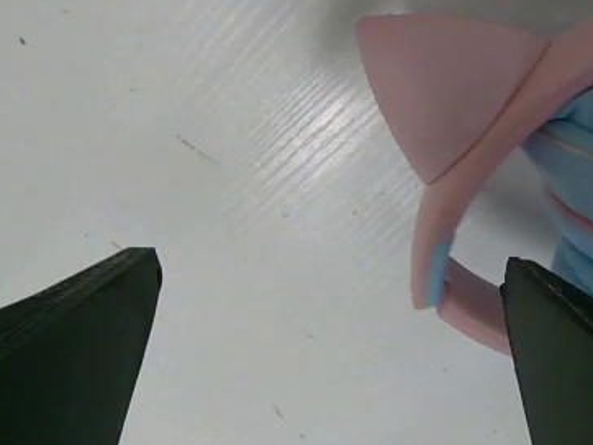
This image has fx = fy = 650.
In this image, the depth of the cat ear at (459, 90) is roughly 16.5 centimetres.
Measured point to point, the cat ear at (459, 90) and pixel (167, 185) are 14.1 centimetres apart.
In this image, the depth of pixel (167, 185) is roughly 26.8 centimetres.
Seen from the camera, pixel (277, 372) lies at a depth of 30.0 centimetres.
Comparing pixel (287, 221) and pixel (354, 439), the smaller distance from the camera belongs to pixel (287, 221).
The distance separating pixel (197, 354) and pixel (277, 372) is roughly 3.9 centimetres.
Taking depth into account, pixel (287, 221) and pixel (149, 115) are 6.8 centimetres apart.
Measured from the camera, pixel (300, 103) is 23.6 centimetres away.
